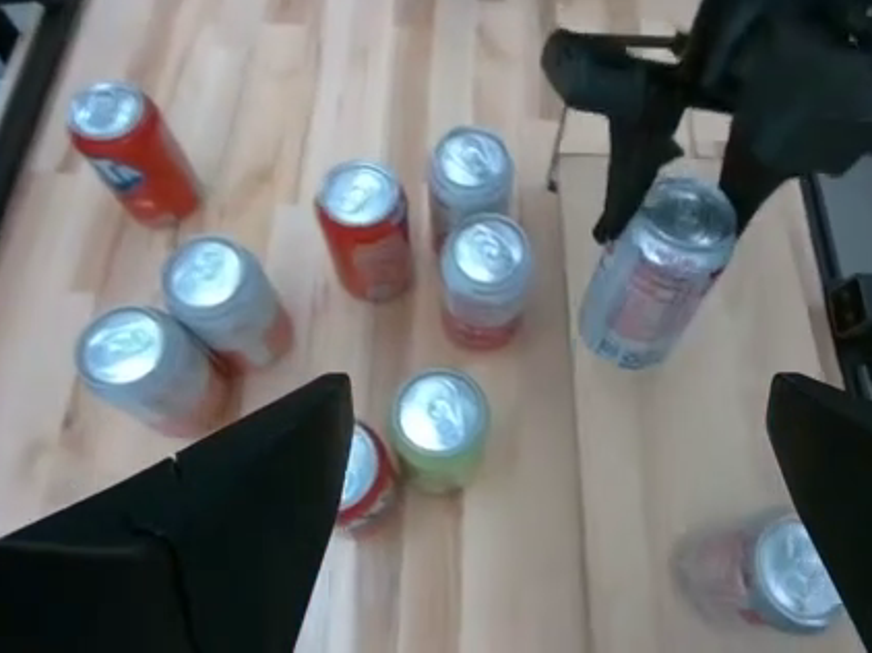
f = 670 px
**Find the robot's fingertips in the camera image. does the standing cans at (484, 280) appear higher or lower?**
higher

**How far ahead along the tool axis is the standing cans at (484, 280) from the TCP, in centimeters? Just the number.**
33.3

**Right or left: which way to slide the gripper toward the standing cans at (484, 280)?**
left

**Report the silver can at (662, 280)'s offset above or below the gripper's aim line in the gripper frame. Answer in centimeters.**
6.1 down

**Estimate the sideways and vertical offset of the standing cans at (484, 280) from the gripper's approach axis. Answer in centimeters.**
2.2 to the left; 9.5 down

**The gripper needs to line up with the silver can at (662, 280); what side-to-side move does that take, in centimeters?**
7.4 to the right

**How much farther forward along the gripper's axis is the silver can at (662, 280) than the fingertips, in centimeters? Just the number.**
23.6

